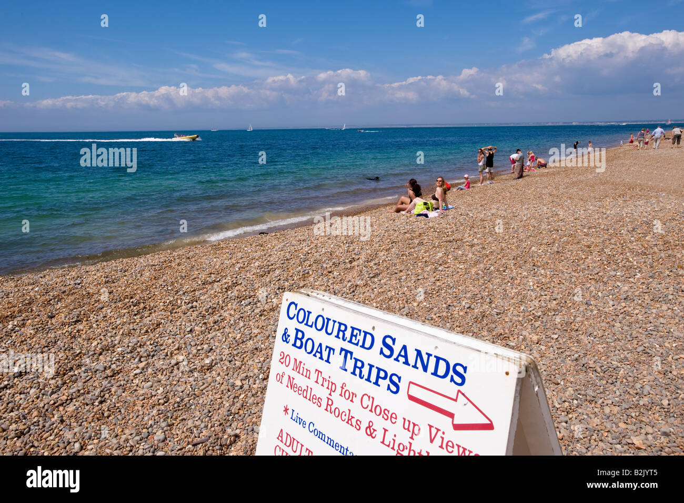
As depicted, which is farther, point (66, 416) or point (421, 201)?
point (421, 201)

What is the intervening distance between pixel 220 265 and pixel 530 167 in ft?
85.4

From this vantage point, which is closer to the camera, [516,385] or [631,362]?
[516,385]

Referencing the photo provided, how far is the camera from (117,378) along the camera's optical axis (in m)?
5.78

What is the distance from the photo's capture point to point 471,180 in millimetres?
27484

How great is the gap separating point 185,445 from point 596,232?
33.0 feet

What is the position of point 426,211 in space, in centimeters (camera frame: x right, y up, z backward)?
(288, 134, -1354)

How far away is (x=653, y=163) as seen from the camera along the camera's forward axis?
82.6ft

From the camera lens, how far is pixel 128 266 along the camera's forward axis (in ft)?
36.1

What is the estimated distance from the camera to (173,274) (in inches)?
384

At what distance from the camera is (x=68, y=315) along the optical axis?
25.7ft

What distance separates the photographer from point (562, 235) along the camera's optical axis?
9.95 meters

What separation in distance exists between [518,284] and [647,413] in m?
3.52

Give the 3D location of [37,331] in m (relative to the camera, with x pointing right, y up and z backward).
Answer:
(-5.56, -1.46, -7.29)

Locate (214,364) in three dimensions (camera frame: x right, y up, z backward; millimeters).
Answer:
(-1897, -1689, -5961)

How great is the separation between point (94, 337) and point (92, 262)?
24.3ft

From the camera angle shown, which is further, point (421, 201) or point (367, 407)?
point (421, 201)

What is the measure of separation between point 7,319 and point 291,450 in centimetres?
809

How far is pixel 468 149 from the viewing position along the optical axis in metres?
65.9

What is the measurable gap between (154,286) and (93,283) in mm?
1702

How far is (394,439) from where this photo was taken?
227cm

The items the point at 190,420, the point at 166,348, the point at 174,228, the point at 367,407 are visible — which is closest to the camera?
the point at 367,407

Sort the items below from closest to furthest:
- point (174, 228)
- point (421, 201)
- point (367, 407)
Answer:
point (367, 407), point (421, 201), point (174, 228)
